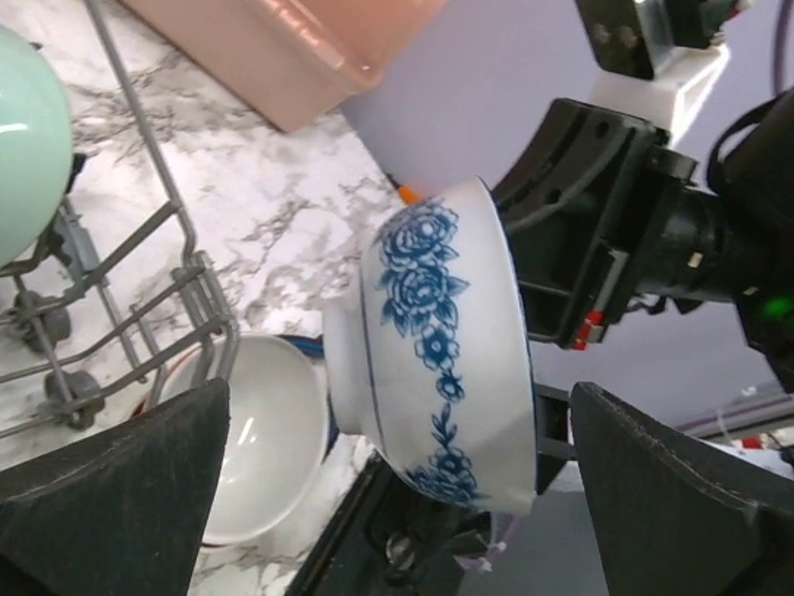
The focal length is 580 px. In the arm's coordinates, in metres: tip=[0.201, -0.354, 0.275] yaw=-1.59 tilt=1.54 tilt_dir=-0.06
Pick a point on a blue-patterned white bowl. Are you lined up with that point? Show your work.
Blue-patterned white bowl: pixel (427, 358)
Where the gripper would land if lowered vertically: (32, 566)
Gap right in the picture ≈ 0.004 m
Gap up in the picture ≈ 0.011 m
Picture right, in the arm's axes = (cos(yaw), sin(yaw)) = (cos(-1.59), sin(-1.59)) = (-0.019, -1.000)
Picture up, in the arm's axes = (-sin(yaw), cos(yaw)) = (1.000, -0.019)
Move = gap right * picture right + gap up * picture up = 0.004 * (-0.019, -1.000) + 0.011 * (1.000, -0.019) = (0.011, -0.004) m
Target = tip + move = (0.201, -0.354) + (0.011, -0.004) = (0.212, -0.358) m
Length of the move = sqrt(0.011^2 + (-0.004)^2) = 0.012 m
Lined up (within 0.02 m)? 0.012 < 0.02, so yes
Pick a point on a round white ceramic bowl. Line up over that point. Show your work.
Round white ceramic bowl: pixel (278, 439)
Where the gripper would land if lowered vertically: (32, 566)
Gap right in the picture ≈ 0.091 m
Gap up in the picture ≈ 0.083 m
Picture right, in the arm's axes = (cos(yaw), sin(yaw)) = (cos(-1.59), sin(-1.59)) = (-0.019, -1.000)
Picture up, in the arm's axes = (-sin(yaw), cos(yaw)) = (1.000, -0.019)
Move = gap right * picture right + gap up * picture up = 0.091 * (-0.019, -1.000) + 0.083 * (1.000, -0.019) = (0.081, -0.093) m
Target = tip + move = (0.201, -0.354) + (0.081, -0.093) = (0.282, -0.447) m
Length of the move = sqrt(0.081^2 + (-0.093)^2) = 0.123 m
Lined up already (within 0.02 m)? 0.123 >= 0.02, so no
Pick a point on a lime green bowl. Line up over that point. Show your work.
Lime green bowl: pixel (11, 112)
Where the gripper would land if lowered vertically: (32, 566)
Gap right in the picture ≈ -0.106 m
Gap up in the picture ≈ 0.129 m
Picture right, in the arm's axes = (cos(yaw), sin(yaw)) = (cos(-1.59), sin(-1.59)) = (-0.019, -1.000)
Picture up, in the arm's axes = (-sin(yaw), cos(yaw)) = (1.000, -0.019)
Move = gap right * picture right + gap up * picture up = -0.106 * (-0.019, -1.000) + 0.129 * (1.000, -0.019) = (0.131, 0.104) m
Target = tip + move = (0.201, -0.354) + (0.131, 0.104) = (0.332, -0.250) m
Length of the move = sqrt(0.131^2 + 0.104^2) = 0.167 m
Lined up already (within 0.02 m)? 0.167 >= 0.02, so no
